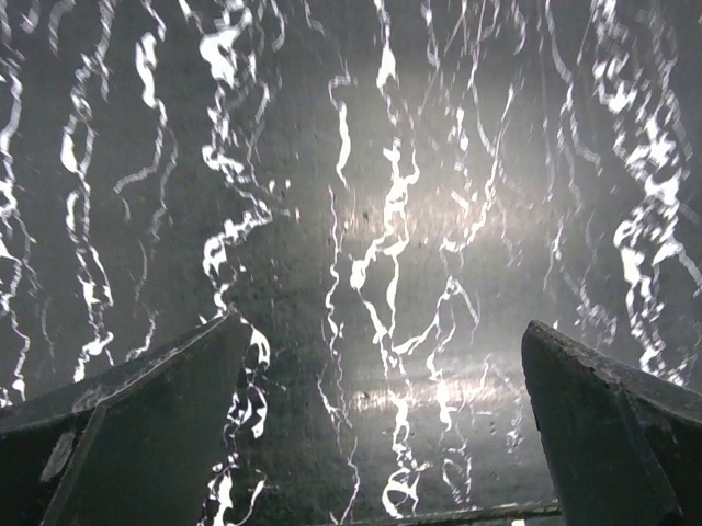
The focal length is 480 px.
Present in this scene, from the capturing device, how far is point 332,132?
36.1cm

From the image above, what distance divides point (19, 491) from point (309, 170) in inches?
12.30

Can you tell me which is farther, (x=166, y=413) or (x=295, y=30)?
(x=295, y=30)

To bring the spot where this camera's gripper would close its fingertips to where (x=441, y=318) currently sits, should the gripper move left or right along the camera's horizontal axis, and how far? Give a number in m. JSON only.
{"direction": "right", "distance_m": 0.060}

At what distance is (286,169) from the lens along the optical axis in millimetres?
359

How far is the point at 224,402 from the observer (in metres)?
0.14

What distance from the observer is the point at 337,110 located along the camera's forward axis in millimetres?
362

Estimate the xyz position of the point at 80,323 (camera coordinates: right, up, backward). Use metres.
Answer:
(-0.192, -0.044, -0.350)

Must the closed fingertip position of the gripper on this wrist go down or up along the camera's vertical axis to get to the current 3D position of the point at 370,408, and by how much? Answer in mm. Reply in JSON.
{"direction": "down", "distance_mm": 89}

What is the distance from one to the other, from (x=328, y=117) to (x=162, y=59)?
5.05 inches

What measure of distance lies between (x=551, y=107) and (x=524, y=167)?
54 millimetres

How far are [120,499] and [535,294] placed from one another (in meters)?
0.33

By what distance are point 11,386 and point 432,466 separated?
0.31 meters

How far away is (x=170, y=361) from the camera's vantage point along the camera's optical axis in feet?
0.34

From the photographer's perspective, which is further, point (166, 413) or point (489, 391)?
point (489, 391)

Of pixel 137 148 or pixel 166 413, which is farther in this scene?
pixel 137 148

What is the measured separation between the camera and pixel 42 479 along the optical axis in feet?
0.22

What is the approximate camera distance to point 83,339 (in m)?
0.35

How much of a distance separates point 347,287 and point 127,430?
27.2 cm

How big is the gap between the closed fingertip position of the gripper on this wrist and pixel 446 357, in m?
0.22

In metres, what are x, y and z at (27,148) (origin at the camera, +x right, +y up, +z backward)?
(-0.230, 0.082, -0.354)

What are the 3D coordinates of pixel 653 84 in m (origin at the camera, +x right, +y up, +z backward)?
(0.249, 0.147, -0.371)

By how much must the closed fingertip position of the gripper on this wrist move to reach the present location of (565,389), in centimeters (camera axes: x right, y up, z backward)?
(4.1, -1.0, 4.2)

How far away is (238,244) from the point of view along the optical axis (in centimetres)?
35.5

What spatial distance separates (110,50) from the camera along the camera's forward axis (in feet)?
1.18
